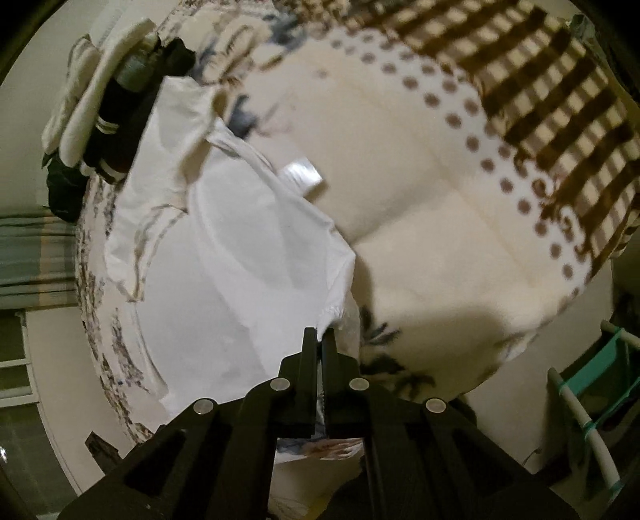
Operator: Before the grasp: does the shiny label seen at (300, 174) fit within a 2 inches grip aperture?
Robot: yes
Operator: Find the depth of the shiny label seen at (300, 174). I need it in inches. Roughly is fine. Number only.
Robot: 7
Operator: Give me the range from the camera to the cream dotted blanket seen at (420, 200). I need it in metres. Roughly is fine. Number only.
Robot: 0.16
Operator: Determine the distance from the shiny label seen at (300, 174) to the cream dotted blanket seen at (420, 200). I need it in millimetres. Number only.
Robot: 96
